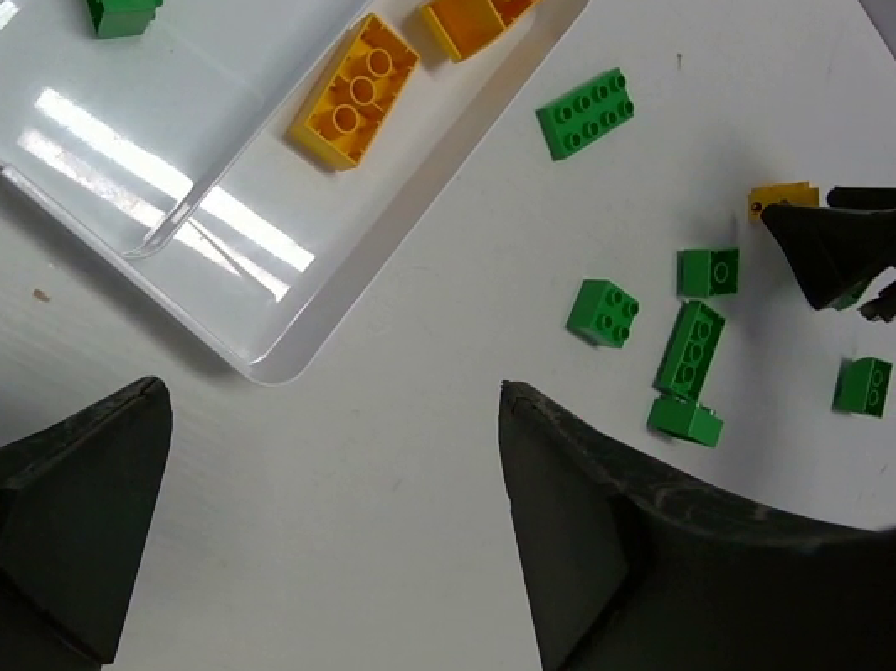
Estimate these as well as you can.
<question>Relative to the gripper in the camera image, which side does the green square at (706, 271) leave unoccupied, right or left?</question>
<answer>left</answer>
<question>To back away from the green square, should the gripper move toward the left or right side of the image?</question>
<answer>left</answer>
